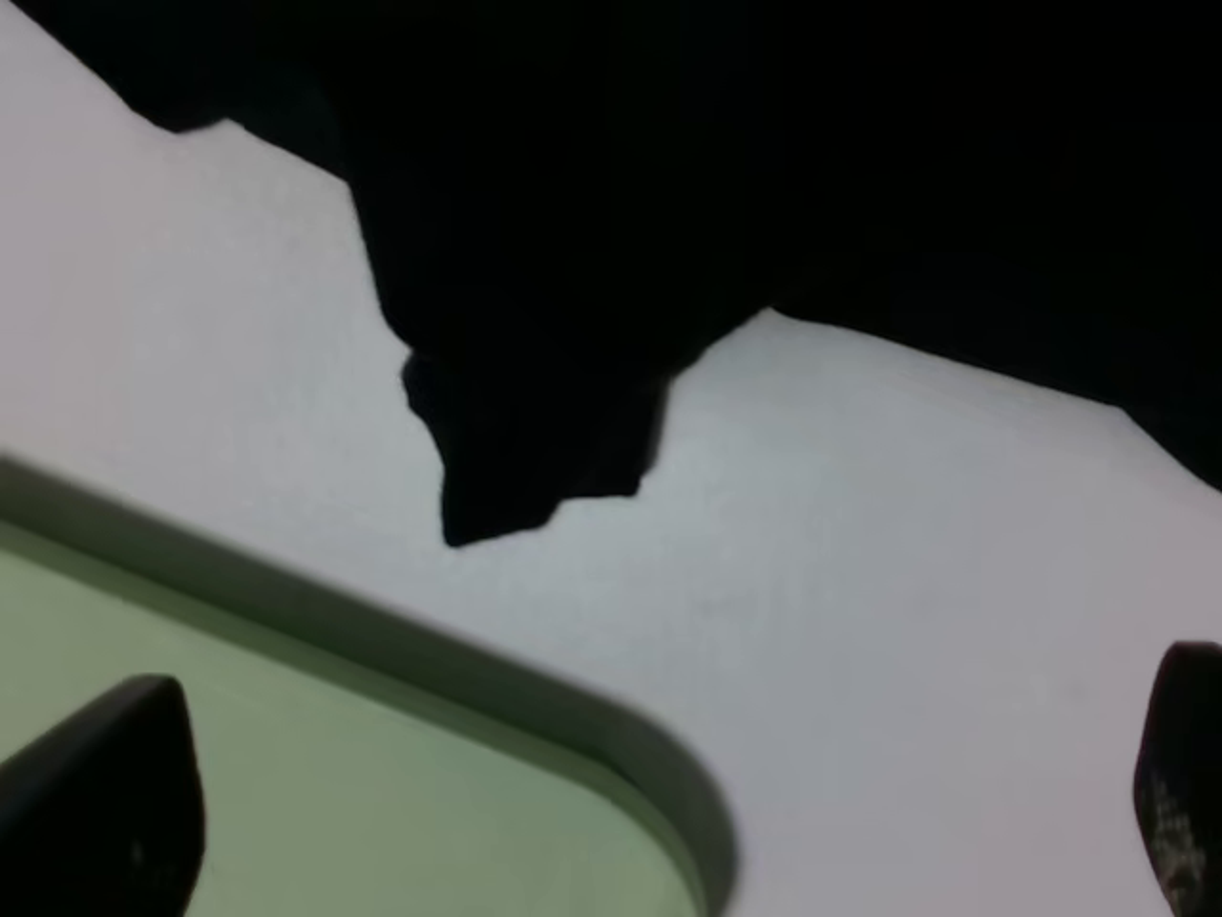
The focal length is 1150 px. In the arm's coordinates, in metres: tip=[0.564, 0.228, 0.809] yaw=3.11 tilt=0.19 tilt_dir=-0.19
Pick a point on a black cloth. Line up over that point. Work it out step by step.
Black cloth: pixel (592, 182)
Where the gripper would land: (724, 488)
Gap right in the picture ≈ -0.019 m
Gap up in the picture ≈ 0.050 m
Picture right, in the arm's axes = (cos(yaw), sin(yaw)) = (cos(3.11), sin(3.11)) = (-1.000, 0.032)
Picture up, in the arm's axes = (-sin(yaw), cos(yaw)) = (-0.032, -1.000)
Move = gap right × picture right + gap up × picture up = -0.019 × (-1.000, 0.032) + 0.050 × (-0.032, -1.000) = (0.017, -0.051) m
Goal = tip + move = (0.564, 0.228) + (0.017, -0.051) = (0.581, 0.177) m
Length of the move = √(0.017² + (-0.051)²) = 0.054 m
Already lined up (within 0.02 m)? 0.054 ≥ 0.02, so no
